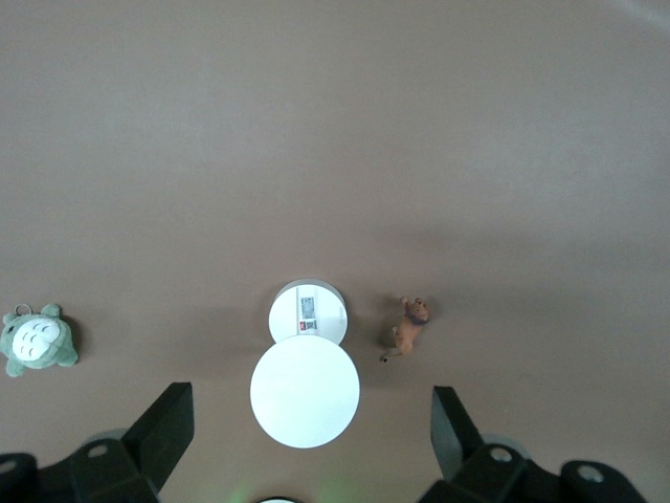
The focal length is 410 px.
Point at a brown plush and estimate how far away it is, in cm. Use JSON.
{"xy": [417, 314], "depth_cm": 57.4}
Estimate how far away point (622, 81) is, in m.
0.591
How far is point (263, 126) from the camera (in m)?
0.583
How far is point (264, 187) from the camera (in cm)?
60.0
